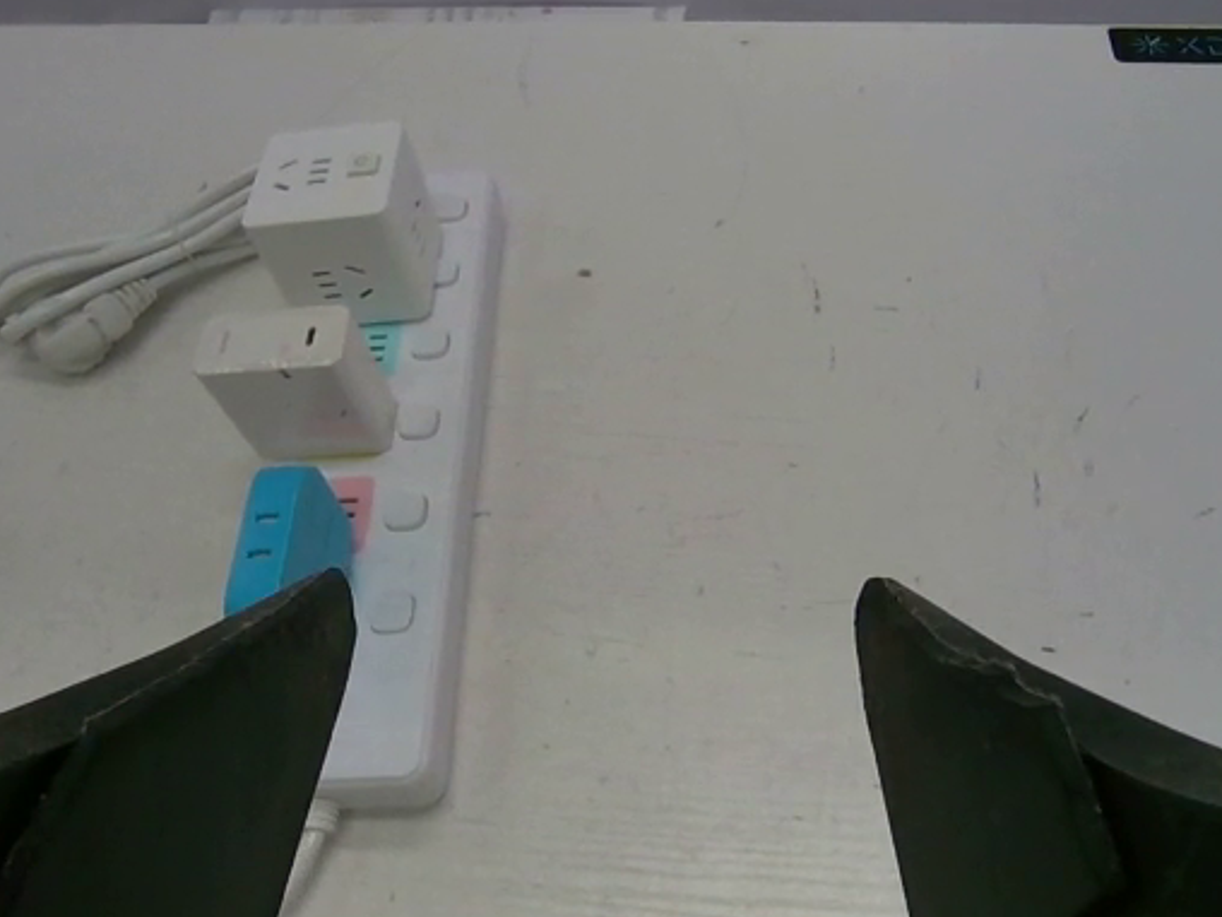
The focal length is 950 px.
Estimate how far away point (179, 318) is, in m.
0.463
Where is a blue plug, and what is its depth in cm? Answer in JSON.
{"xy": [294, 530], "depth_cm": 29.1}
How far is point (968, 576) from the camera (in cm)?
35.7
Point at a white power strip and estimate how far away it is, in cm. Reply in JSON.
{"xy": [390, 747], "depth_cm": 30.6}
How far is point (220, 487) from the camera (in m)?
0.405
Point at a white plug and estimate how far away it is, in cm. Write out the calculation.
Position in the image: (294, 379)
Endpoints: (209, 390), (384, 377)
Apparent size = sqrt((384 - 209)^2 + (390 - 377)^2) = 175 px
Actual size: about 6.2 cm
Depth = focal length * actual size / apparent size = 950 * 6.2 / 175 = 33.7 cm
